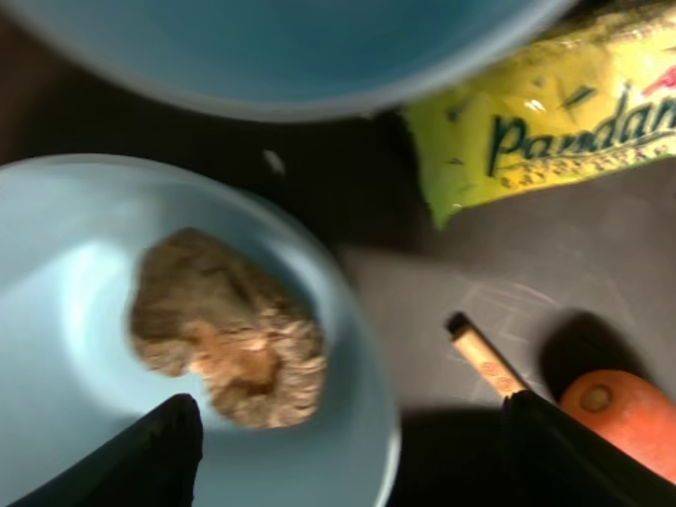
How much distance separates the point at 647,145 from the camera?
3.76 inches

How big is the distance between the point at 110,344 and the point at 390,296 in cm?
8.7

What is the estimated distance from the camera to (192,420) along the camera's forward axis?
94 mm

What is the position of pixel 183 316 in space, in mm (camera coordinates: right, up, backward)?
(-38, -15, -114)

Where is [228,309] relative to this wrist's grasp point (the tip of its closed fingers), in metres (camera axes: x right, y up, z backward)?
(-0.029, 0.020, -0.018)

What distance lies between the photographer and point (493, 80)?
0.09 m

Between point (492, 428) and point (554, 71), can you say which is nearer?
point (554, 71)

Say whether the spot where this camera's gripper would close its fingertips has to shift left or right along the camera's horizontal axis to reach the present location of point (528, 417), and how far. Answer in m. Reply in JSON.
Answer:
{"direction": "right", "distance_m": 0.033}

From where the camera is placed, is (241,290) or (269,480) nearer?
(241,290)

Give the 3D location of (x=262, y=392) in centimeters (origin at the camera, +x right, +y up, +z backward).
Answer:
(-2.1, -3.8, -12.6)

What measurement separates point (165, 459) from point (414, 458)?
0.10m

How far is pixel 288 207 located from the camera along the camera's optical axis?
5.26 inches

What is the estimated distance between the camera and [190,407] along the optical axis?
3.65 inches

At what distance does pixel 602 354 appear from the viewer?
135 mm

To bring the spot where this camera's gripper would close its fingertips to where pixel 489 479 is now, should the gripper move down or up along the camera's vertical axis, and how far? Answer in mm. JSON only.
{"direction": "down", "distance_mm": 43}

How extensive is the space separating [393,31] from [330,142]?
3.3 centimetres

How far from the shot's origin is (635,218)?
0.404 ft

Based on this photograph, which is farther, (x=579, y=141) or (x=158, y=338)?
(x=158, y=338)

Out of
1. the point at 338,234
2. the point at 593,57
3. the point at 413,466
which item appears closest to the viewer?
the point at 593,57

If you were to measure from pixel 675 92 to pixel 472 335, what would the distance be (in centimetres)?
7.9

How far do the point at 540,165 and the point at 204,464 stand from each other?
0.14 m

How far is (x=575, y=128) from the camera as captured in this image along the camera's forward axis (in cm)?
9.1

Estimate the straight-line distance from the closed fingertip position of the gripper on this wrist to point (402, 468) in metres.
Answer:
0.07

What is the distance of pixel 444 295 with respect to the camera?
5.34 inches

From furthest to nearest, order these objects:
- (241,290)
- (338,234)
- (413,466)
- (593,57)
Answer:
(413,466) > (338,234) > (241,290) > (593,57)

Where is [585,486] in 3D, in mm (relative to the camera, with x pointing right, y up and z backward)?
(36, -34, -64)

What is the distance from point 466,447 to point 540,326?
0.05 meters
